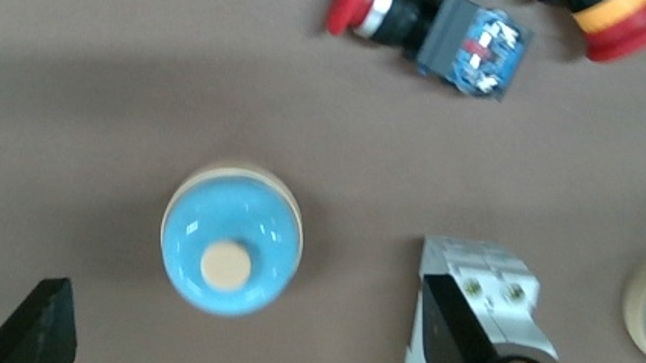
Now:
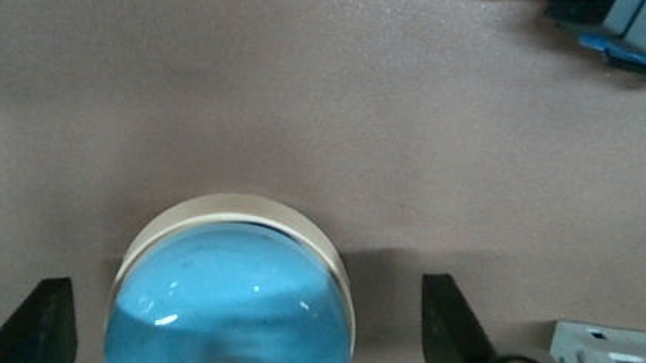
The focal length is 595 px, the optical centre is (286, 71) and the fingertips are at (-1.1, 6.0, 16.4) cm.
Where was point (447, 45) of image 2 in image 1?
[351, 75]
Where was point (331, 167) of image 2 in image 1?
[287, 145]
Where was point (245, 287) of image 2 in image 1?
[239, 205]
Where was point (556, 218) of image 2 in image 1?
[419, 172]
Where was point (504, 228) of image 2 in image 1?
[389, 179]
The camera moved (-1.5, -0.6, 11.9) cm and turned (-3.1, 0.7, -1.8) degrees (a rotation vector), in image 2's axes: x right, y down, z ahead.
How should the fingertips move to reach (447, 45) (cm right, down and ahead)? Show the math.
Match in image 1: (351, 75)
Lens distortion: small
Corrected for the turn = (351, 75) rotated by (3.1, -0.7, 1.8) degrees = (344, 45)
Parallax in x = 344 - 447 = -103 px
Pixels from centre = 344 - 286 = 58 px
Depth = (focal length * move right - pixels from centre * move ahead) / parallax = (595 * (-1.5) - 58 * 11.9) / (-103) = (-892.5 - 690.2) / (-103) = -1582.7 / (-103) = 15.4 cm
Right of the camera = (x - centre x) * depth / focal length = (447 - 286) * 15.4 / 595 = 4.2 cm
Down from the camera = (y - centre y) * depth / focal length = (45 - 71) * 15.4 / 595 = -0.7 cm
From the fingertips = (right, down, depth) - fingertips = (4.2, -0.7, 15.4) - (-1.1, 6.0, 16.4) = (5.3, -6.7, -1.0) cm
Would the fingertips close on that exact spot? no
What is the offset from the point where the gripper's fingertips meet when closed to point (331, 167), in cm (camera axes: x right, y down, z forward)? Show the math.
Match in image 1: (287, 145)
Lens distortion: small
Corrected for the turn = (287, 145) rotated by (3.1, -0.7, 1.8) degrees = (278, 112)
Parallax in y = 112 - 167 = -55 px
Pixels from centre = 112 - 71 = 41 px
Depth = (focal length * move down - pixels from centre * move ahead) / parallax = (595 * (-0.6) - 41 * 11.9) / (-55) = (-357 - 487.9) / (-55) = -844.9 / (-55) = 15.4 cm
Right of the camera = (x - centre x) * depth / focal length = (331 - 286) * 15.4 / 595 = 1.2 cm
Down from the camera = (y - centre y) * depth / focal length = (167 - 71) * 15.4 / 595 = 2.5 cm
From the fingertips = (right, down, depth) - fingertips = (1.2, 2.5, 15.4) - (-1.1, 6.0, 16.4) = (2.3, -3.5, -1.0) cm
Would the fingertips close on that exact spot? no
